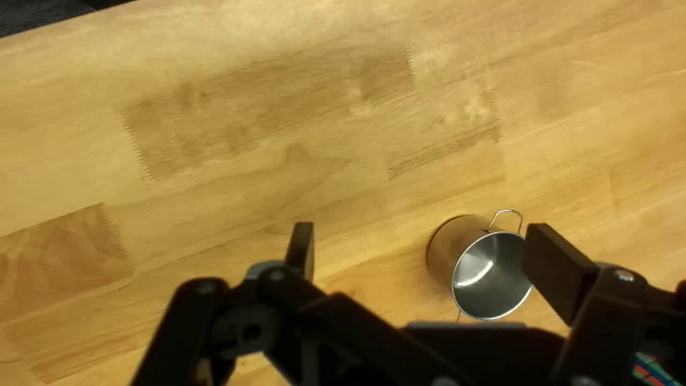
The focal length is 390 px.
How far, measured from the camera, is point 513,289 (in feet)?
1.413

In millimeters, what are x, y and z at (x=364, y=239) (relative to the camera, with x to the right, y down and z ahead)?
(22, 48, 420)

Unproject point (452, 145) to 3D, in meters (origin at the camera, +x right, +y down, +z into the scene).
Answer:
(0.115, -0.053, 0.419)

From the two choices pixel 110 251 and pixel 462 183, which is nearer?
pixel 110 251

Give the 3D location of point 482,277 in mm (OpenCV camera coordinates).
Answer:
(162, 98, 462)

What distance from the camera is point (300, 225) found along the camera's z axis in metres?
0.148

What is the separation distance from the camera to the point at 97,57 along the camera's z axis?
0.332 m

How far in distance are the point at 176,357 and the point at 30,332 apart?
40.6cm

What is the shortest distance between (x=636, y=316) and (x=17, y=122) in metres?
0.428

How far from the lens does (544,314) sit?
1.663ft

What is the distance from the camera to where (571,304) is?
128mm

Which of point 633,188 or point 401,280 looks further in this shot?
point 633,188

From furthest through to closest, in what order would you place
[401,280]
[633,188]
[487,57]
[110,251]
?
[633,188], [401,280], [487,57], [110,251]

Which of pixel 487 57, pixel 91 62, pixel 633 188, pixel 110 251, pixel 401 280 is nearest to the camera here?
pixel 91 62

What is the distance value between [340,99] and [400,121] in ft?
0.219

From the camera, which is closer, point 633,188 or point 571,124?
point 571,124

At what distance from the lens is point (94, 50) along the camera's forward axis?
330 mm

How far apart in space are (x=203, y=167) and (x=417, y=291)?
0.268 m

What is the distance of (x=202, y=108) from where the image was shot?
358mm

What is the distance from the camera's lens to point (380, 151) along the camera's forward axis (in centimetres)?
40.4

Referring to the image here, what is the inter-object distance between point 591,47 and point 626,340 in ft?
1.454

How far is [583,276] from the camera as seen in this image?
0.404 ft

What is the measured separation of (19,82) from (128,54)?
0.291ft
